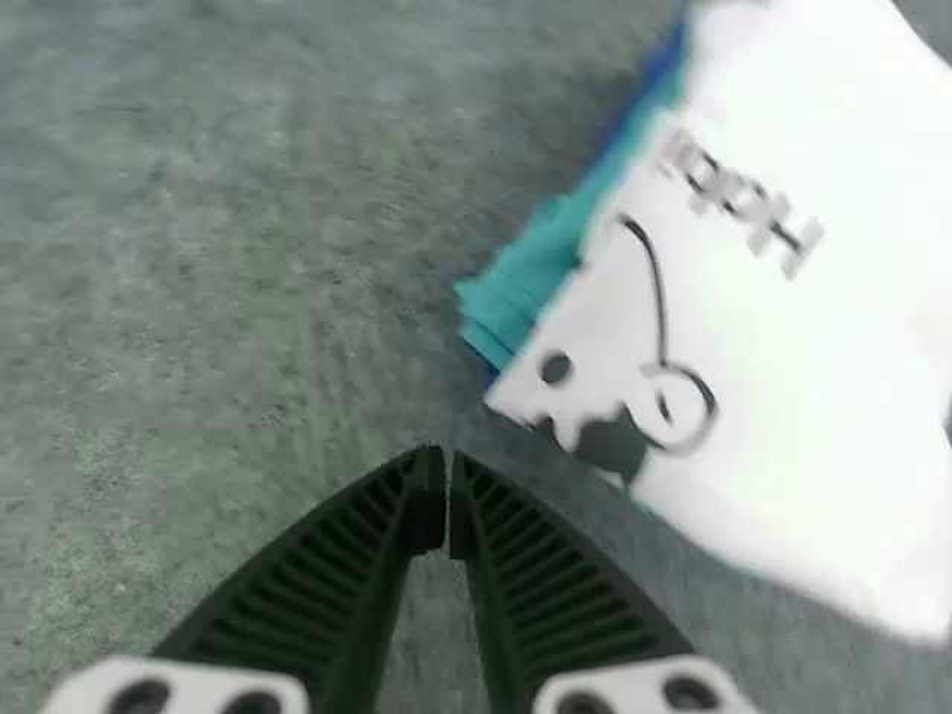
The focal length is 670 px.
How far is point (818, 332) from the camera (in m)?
0.206
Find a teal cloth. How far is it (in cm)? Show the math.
Position in the image: (503, 301)
Edge pixels: (469, 341), (682, 66)
Apparent span = √((682 - 469)² + (341 - 66)²) = 348 px
Real span ≈ 11.8 cm
Depth = focal length · real span / apparent span = 670 · 11.8 / 348 = 22.7 cm
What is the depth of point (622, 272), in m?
0.206
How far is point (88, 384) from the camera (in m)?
0.229
